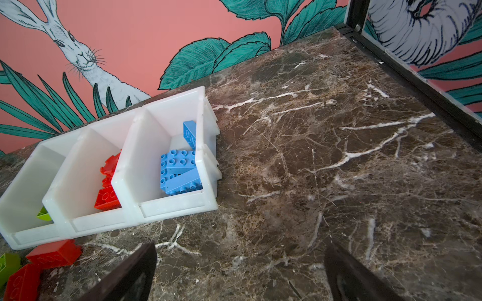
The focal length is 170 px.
A mislabeled point sits on the blue brick at (x=188, y=124) although it was supposed to mark the lime green lego at (x=42, y=215). Is the mistake an offset to the left or right?
Answer: right
If someone wants to set a spoon beside the lime green lego at (x=42, y=215) on the same side as the gripper, which side, right or left, in the camera's view should they use?
Answer: right
In image coordinates where y increases downward, which object has the smaller y value: the lime green lego at (x=42, y=215) or the blue brick at (x=188, y=124)?
Answer: the blue brick
When packing items in order from the camera's right side to its left side, would the gripper be packed after the blue brick at (x=188, y=124)?
Answer: no
